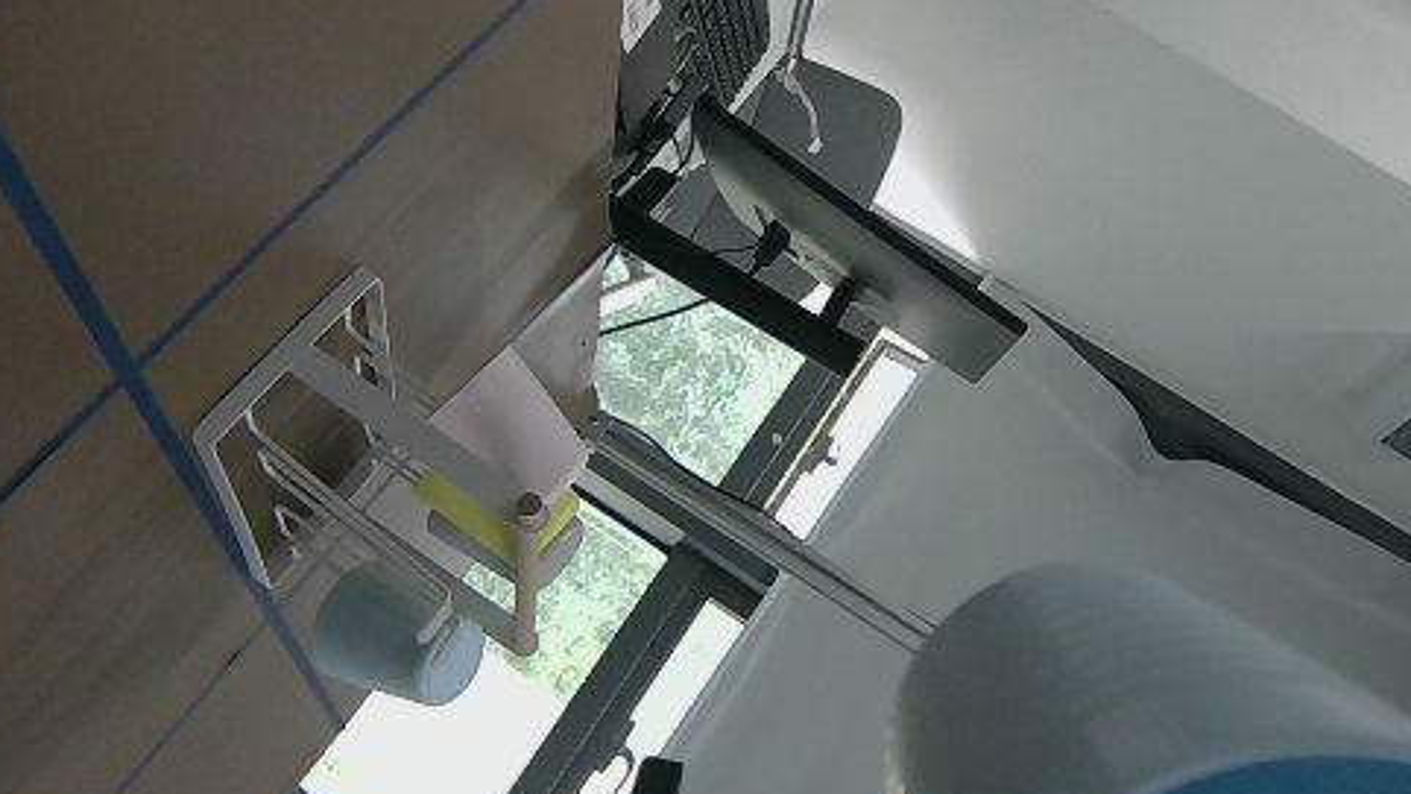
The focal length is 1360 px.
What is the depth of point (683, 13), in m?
1.302
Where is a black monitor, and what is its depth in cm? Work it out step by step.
Location: (876, 271)
Opposite edges: (712, 176), (988, 364)
Size in pixels = √((988 − 712)² + (364 − 176)²) = 334 px
Physical size ≈ 30.9 cm
Distance from the camera = focal length × physical size / size in pixels = 1360 × 30.9 / 334 = 125.8 cm
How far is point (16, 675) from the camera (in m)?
0.680
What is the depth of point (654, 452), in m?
1.457
